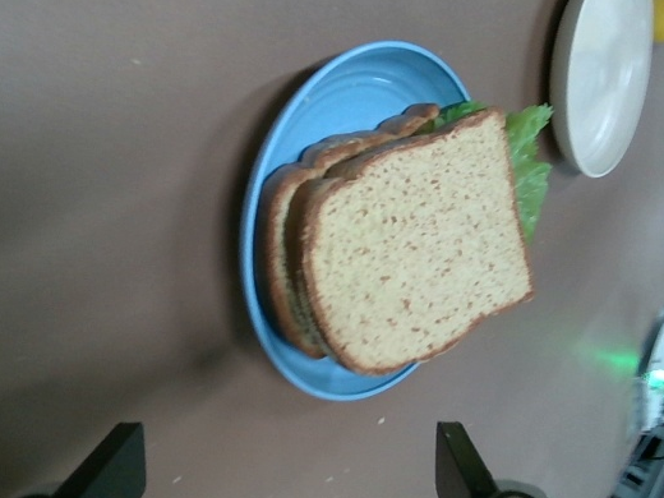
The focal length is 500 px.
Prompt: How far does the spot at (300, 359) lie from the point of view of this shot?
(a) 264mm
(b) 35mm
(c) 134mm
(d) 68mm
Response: (a) 264mm

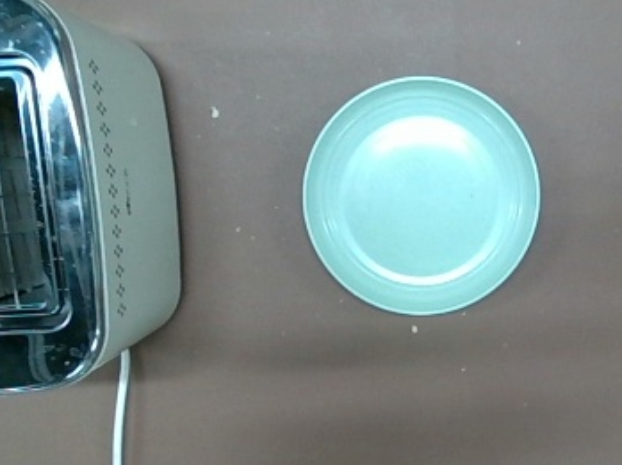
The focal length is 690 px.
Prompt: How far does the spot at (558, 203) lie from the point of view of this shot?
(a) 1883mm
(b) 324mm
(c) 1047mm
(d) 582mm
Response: (d) 582mm

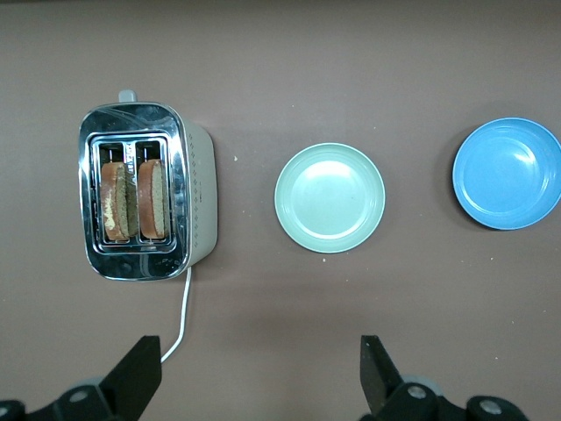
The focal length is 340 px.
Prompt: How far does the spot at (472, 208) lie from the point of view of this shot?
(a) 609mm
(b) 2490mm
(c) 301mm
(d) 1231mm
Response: (a) 609mm

